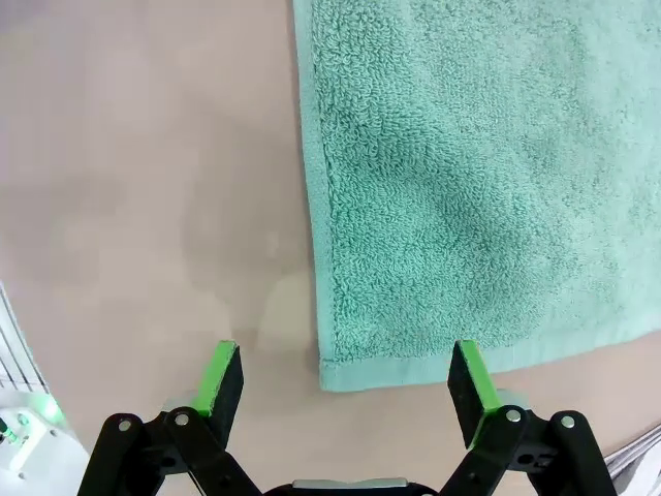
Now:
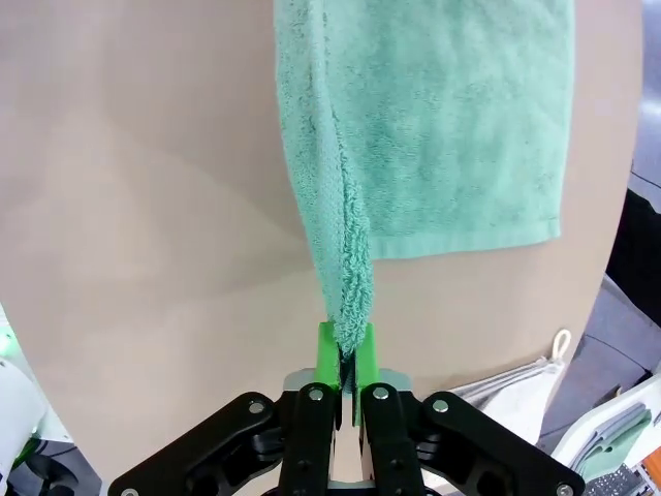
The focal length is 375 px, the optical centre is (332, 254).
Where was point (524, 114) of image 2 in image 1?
out of view
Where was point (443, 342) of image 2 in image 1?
[617, 418]
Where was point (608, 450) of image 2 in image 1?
out of view
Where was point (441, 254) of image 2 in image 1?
[647, 332]
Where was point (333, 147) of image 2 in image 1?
moved
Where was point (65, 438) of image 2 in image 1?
out of view
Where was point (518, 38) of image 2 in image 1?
out of view
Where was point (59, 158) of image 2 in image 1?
[164, 214]
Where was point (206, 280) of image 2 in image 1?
[404, 396]
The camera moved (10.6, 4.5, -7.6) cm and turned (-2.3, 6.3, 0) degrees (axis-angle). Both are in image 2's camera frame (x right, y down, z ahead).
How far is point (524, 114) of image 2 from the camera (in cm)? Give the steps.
In image 1: out of view, so can't triangulate
Depth ≈ 24.6 cm
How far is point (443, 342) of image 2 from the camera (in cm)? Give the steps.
In image 1: (617, 418)
Lens distortion: too large to triangulate
Depth ≈ 32.5 cm
